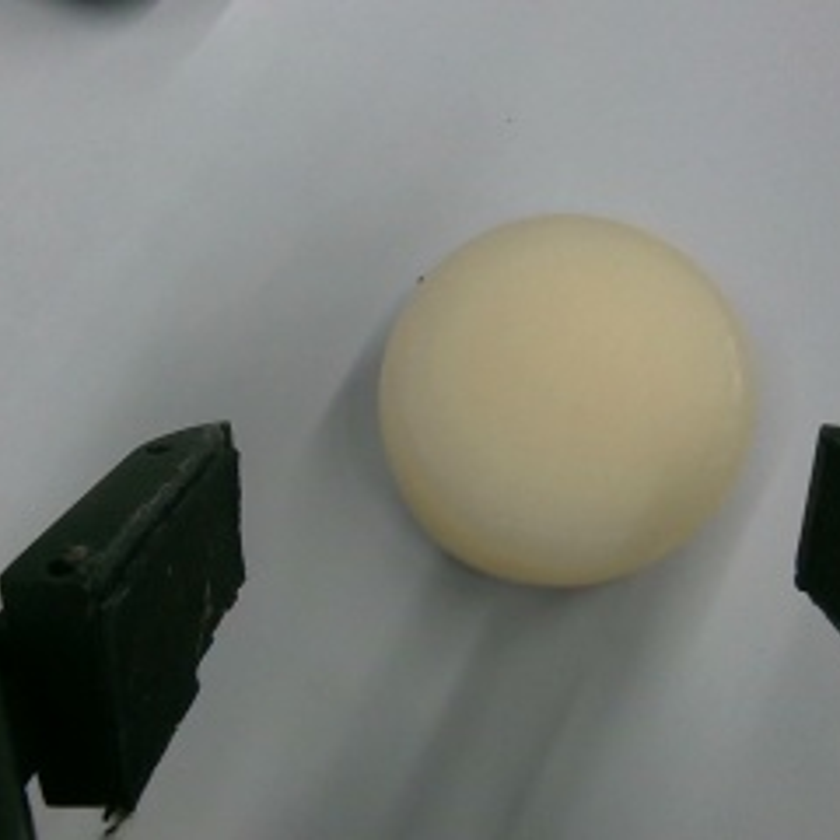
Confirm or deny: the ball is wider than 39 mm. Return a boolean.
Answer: True
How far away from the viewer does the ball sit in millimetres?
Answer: Roughly 132 mm
